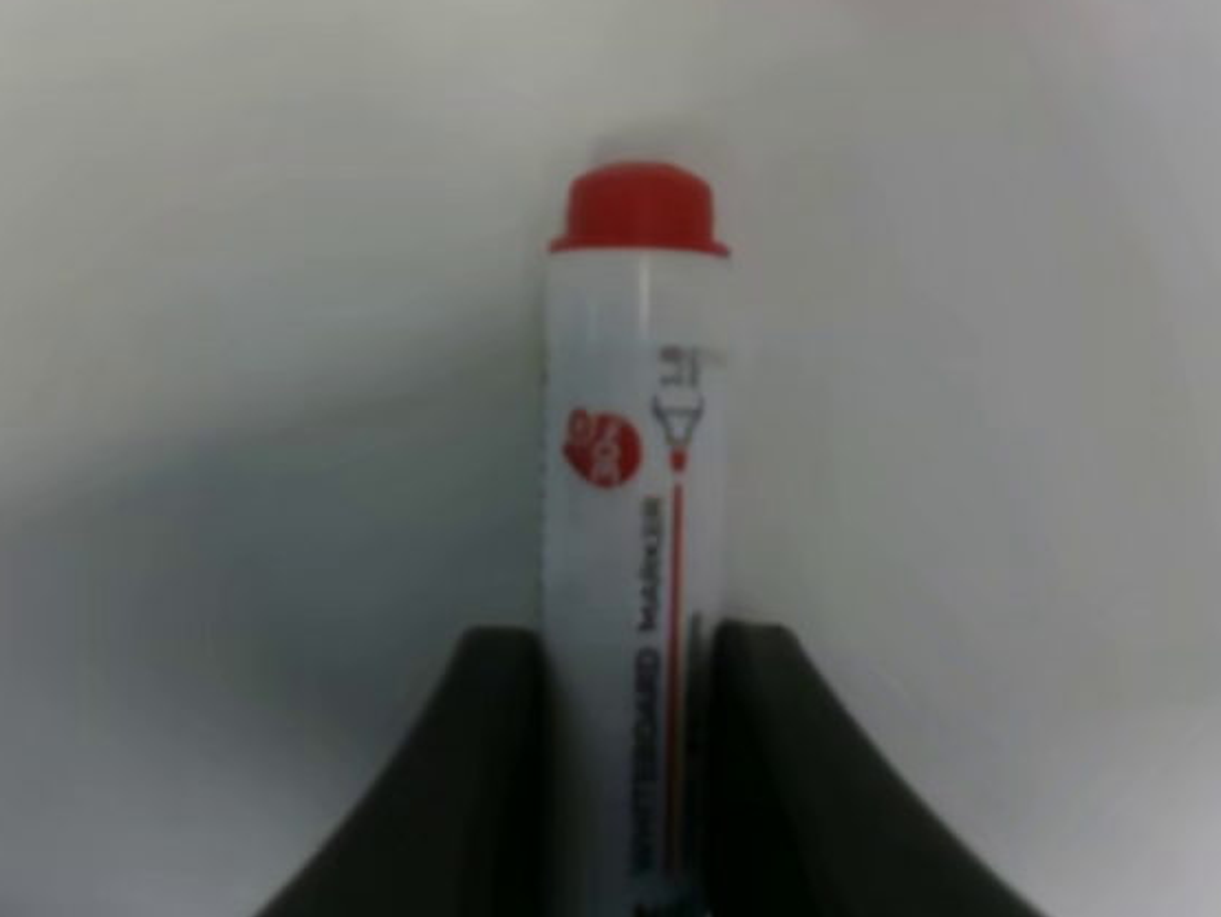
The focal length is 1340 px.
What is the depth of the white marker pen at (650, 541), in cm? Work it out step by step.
Actual span ~ 1.5 cm
Edge pixels: (543, 540), (722, 543)
Span in the image = sqrt((722 - 543)**2 + (543 - 540)**2) = 179 px
Depth = focal length * actual span / span in the image = 1340 * 1.5 / 179 = 11.2 cm
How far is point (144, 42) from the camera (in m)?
0.12
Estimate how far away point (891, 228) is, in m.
0.12
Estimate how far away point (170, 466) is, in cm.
11.9
